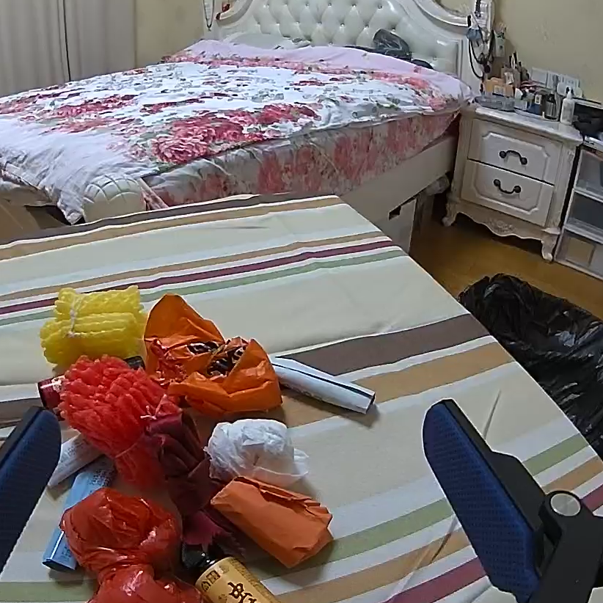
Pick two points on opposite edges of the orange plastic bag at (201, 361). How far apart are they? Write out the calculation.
Actual size ≈ 9.1 cm
Endpoints: (145, 328), (276, 406)
Apparent size = √((276 − 145)² + (406 − 328)²) = 152 px
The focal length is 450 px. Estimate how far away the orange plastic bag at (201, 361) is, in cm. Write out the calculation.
Distance = focal length × actual size ÷ apparent size = 450 × 9.1 ÷ 152 = 26.9 cm
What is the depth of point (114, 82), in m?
1.720
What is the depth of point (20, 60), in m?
2.408
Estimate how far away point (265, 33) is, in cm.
246.4
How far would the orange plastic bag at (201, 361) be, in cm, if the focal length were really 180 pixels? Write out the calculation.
Distance = focal length × actual size ÷ apparent size = 180 × 9.1 ÷ 152 = 10.8 cm
